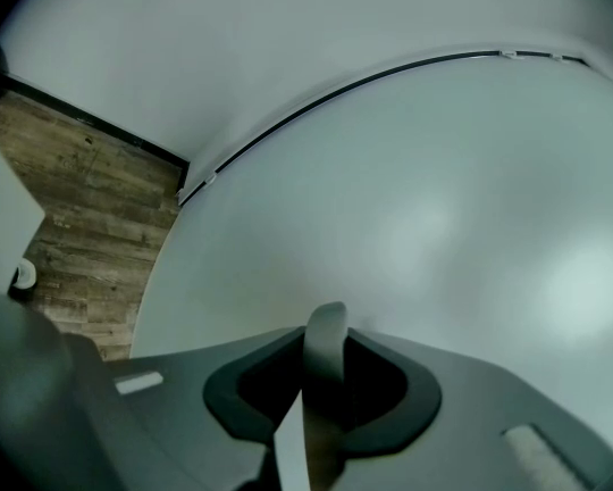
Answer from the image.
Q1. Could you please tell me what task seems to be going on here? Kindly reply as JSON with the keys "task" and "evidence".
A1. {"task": "unclear", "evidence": "The gripper is over a mostly bare, pale surface, and no object is clearly being handled."}

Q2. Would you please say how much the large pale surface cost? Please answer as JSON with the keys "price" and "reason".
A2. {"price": null, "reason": "I can't tell, because the photo doesn't show what it cost."}

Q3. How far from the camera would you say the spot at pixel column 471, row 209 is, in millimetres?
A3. 238

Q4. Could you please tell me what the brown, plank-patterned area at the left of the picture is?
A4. A wood-look floor

